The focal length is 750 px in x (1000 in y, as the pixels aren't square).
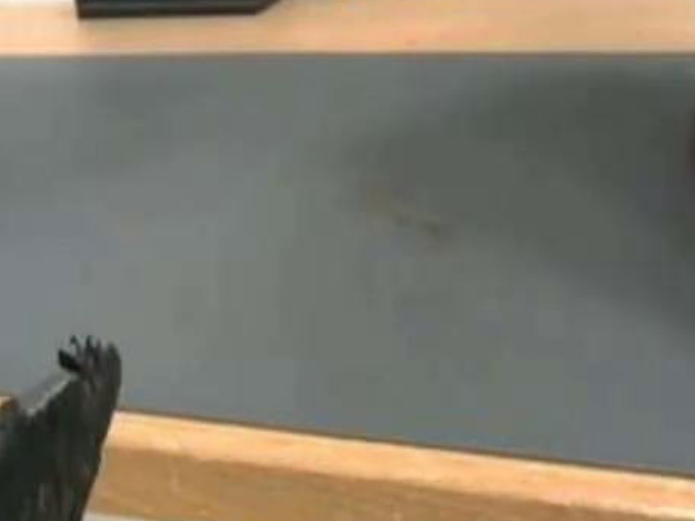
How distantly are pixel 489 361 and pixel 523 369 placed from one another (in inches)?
0.48

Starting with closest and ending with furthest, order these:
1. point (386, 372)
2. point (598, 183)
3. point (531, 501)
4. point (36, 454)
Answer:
point (36, 454) → point (531, 501) → point (386, 372) → point (598, 183)

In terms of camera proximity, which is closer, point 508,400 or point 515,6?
point 508,400

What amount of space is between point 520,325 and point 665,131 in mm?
197

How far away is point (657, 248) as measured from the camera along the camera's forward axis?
1.044ft

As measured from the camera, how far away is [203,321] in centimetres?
30.0

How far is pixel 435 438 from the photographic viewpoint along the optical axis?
23.6 cm

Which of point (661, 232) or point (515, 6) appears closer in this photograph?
point (661, 232)

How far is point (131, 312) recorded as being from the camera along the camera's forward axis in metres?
0.311

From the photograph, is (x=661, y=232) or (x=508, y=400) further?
(x=661, y=232)

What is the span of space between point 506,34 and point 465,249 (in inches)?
13.32

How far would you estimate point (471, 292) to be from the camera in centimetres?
30.3

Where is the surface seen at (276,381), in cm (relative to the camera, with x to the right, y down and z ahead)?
(-2.5, 3.3, 26.7)

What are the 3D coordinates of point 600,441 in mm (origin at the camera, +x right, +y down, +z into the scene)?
(79, 43, 229)

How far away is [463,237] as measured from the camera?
340mm

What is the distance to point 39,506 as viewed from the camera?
0.098 m

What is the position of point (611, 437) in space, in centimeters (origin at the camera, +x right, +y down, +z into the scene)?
(8.2, 4.2, 22.9)

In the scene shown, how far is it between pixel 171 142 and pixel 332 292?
0.201 m

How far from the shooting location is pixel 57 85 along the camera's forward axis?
0.600 m

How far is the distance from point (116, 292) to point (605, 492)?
21.0 cm

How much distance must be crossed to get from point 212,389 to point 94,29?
0.583 metres

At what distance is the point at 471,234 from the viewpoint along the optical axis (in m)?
0.342

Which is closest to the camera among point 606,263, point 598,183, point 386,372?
point 386,372
